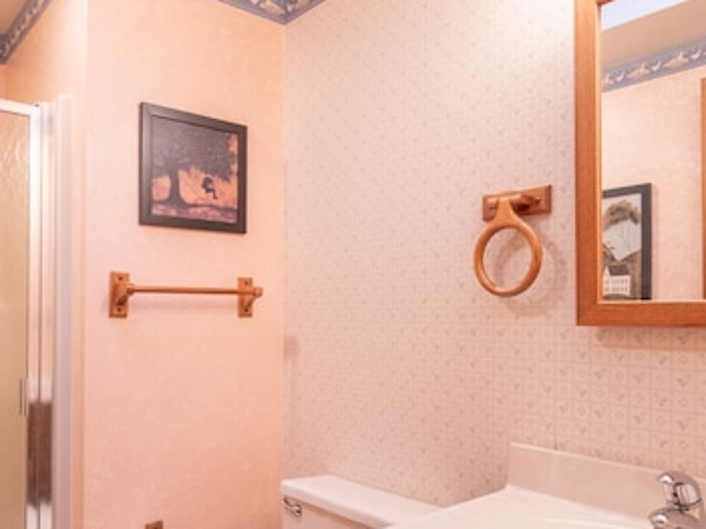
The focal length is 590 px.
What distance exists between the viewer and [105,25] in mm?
1676

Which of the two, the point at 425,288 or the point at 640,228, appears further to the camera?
the point at 425,288

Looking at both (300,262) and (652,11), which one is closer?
(652,11)

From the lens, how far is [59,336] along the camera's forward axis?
5.48 ft

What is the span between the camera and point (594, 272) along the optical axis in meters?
1.18

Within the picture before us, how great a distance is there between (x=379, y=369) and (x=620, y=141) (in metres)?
0.83

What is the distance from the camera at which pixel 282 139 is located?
2.05 m

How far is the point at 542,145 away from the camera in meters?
1.32

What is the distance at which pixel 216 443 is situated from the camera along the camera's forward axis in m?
1.80

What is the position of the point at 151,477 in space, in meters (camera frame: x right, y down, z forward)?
(-0.58, 0.62, 1.65)

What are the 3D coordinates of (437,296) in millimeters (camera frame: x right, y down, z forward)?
(211, 86, 1503)

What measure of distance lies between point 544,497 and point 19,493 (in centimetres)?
145

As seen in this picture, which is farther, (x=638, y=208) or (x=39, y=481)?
(x=39, y=481)

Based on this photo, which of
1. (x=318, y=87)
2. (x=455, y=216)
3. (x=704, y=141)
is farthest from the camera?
(x=318, y=87)

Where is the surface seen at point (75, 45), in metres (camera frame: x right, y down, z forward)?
(-0.80, -0.63, 1.74)

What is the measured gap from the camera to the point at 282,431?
1962 mm

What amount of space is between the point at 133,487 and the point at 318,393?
603 millimetres

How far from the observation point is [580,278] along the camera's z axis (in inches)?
47.4

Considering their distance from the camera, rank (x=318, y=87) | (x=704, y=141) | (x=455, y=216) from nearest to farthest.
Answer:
(x=704, y=141), (x=455, y=216), (x=318, y=87)

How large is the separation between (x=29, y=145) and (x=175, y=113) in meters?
0.45

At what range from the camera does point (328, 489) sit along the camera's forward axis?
1.58 metres

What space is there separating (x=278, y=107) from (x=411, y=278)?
33.4 inches

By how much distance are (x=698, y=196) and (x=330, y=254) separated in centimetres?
101
